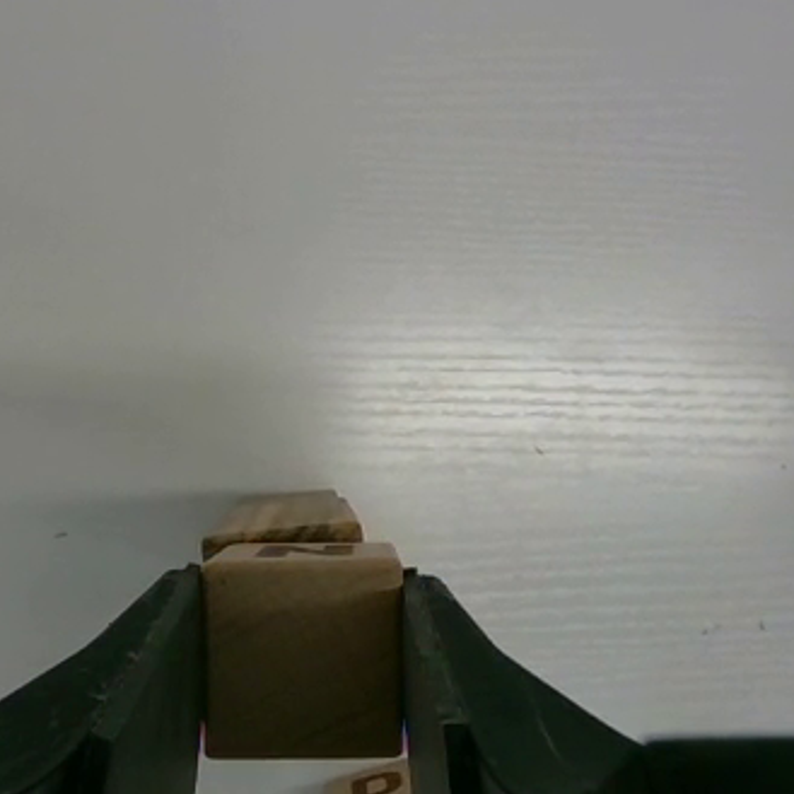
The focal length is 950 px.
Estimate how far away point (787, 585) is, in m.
0.300
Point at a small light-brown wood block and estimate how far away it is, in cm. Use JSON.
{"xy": [302, 631], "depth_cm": 14.1}
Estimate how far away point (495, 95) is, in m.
0.288
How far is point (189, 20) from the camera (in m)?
0.283
